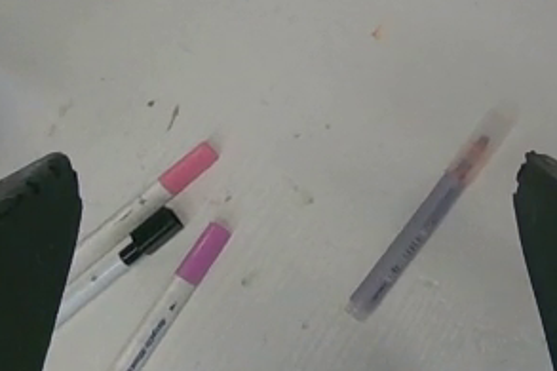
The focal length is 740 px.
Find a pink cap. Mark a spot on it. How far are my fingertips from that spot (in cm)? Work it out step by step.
Where the fingertips would meet: pixel (297, 171), depth ≈ 14.9 cm
Pink cap: pixel (211, 240), depth ≈ 36.7 cm
Ahead = object depth - fingertip depth = 36.7 - 14.9 = 21.8 cm
Right of the fingertips ≈ -4.5 cm
Down from the fingertips ≈ 6.0 cm
Distance = √(ahead² + right² + down²) = √(21.8² + (-4.5)² + 6.0²) = 23.1 cm
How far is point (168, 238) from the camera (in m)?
0.38
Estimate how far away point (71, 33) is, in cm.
43.9
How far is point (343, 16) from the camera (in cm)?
40.4
